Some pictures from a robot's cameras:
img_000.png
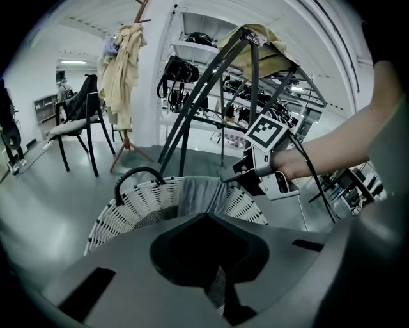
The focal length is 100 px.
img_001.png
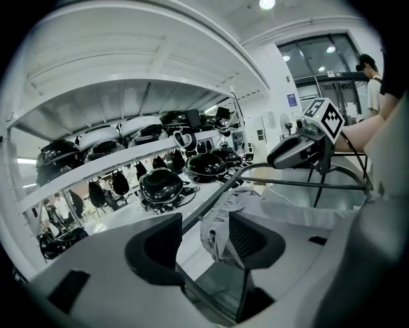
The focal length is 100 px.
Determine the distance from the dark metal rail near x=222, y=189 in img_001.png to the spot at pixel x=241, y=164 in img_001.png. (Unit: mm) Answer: 875 mm
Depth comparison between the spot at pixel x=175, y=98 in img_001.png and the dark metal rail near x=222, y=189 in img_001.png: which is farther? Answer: The spot at pixel x=175, y=98 in img_001.png
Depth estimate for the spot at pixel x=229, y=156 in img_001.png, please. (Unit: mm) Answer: 1073 mm
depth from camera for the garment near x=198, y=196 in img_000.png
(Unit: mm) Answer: 275 mm
